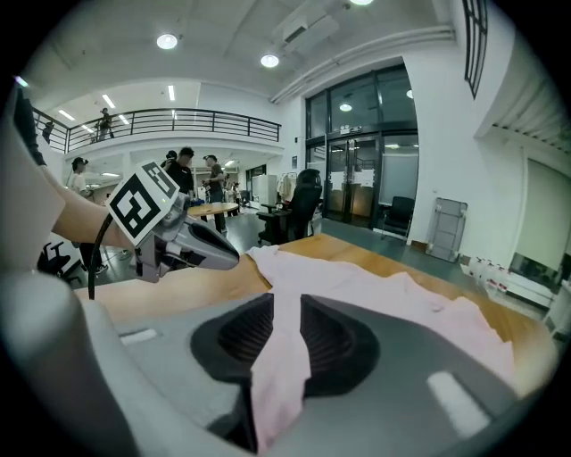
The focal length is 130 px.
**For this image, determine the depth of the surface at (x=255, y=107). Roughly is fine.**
Its depth is about 4.0 metres.

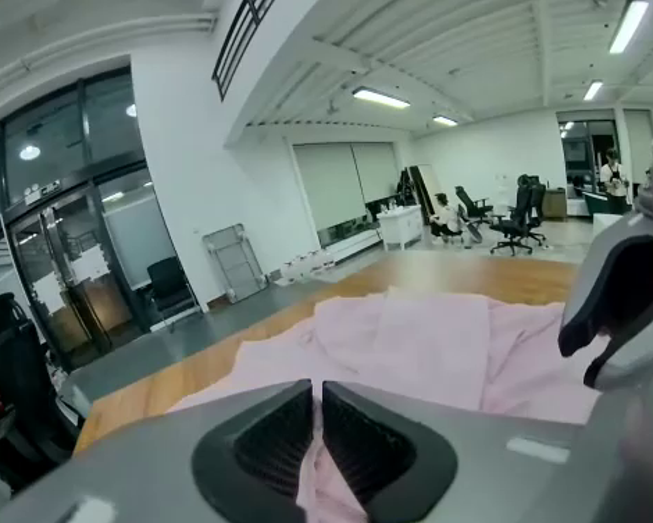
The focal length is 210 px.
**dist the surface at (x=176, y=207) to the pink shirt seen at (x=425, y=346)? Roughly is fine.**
Estimated: 3.4 metres.

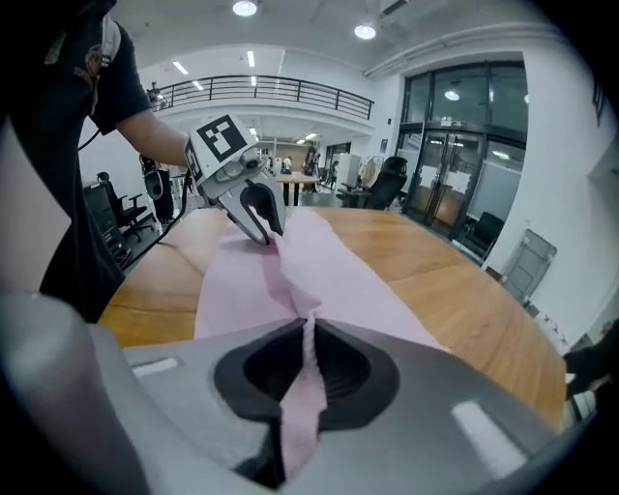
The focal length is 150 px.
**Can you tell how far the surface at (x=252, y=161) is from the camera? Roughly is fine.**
Looks like 0.2 metres.

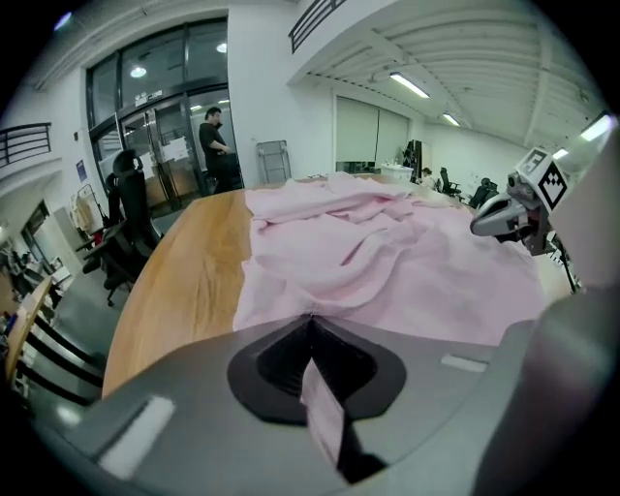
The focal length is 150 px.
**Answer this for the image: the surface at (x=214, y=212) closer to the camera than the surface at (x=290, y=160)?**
yes

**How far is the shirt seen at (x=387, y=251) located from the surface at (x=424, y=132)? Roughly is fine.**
Close to 7.6 metres.

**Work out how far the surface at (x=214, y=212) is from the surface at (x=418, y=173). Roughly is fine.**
Estimated: 6.6 metres.

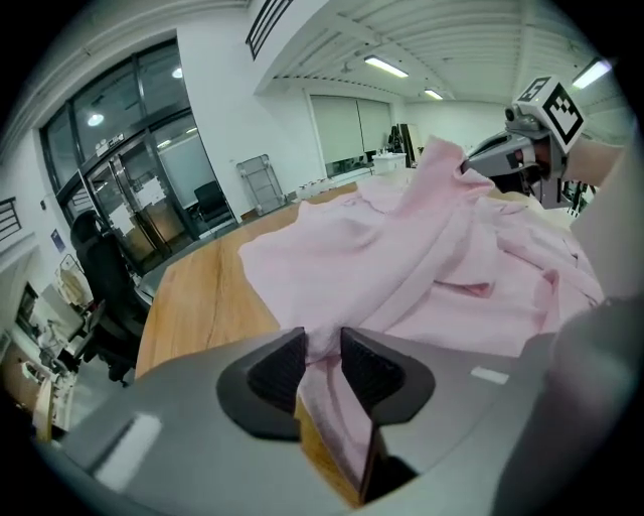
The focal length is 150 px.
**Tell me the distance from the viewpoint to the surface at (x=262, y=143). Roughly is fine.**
The surface at (x=262, y=143) sits about 2.5 metres away.

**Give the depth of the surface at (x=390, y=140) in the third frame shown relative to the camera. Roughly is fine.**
Around 3.5 metres.

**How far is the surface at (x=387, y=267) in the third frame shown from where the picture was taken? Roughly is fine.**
The surface at (x=387, y=267) in the third frame shown sits about 0.3 metres away.

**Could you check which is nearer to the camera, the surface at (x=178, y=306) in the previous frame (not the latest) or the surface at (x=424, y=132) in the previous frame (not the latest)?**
That would be the surface at (x=178, y=306) in the previous frame (not the latest).

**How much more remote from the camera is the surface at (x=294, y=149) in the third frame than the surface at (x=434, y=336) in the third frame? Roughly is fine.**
Estimated 5.5 metres.

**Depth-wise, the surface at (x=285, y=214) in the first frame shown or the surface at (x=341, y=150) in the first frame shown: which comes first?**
Should be the surface at (x=285, y=214) in the first frame shown.

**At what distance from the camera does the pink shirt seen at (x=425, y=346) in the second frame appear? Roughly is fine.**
Close to 0.3 metres.

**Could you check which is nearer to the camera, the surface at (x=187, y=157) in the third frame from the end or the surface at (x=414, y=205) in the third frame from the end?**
Going with the surface at (x=187, y=157) in the third frame from the end.

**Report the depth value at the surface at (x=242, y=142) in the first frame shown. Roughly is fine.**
About 4.0 metres.

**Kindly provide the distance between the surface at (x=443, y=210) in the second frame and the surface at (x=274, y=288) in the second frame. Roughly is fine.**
Approximately 3.5 metres.

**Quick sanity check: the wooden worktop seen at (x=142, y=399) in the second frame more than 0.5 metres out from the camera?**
no

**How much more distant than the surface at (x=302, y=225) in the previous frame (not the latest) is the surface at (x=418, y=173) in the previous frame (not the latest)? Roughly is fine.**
The surface at (x=418, y=173) in the previous frame (not the latest) sits 4.2 metres further back.

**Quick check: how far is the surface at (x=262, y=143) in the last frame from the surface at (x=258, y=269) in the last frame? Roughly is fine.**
3.4 metres

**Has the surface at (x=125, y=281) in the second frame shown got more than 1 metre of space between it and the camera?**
yes

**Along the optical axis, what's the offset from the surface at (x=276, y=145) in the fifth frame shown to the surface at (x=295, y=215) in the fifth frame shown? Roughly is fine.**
That's about -2.3 metres.

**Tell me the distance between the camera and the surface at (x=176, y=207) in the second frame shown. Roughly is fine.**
2.6 metres, roughly.

